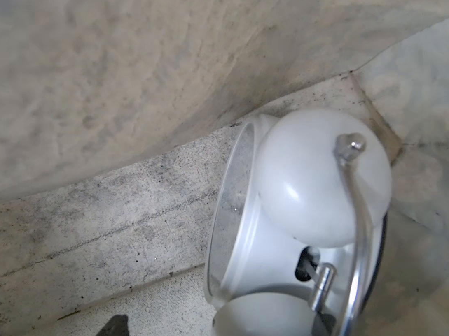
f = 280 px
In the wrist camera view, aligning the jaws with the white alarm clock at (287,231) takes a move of 0.021 metres right and 0.028 metres up.
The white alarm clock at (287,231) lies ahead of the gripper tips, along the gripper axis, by 0.012 metres.
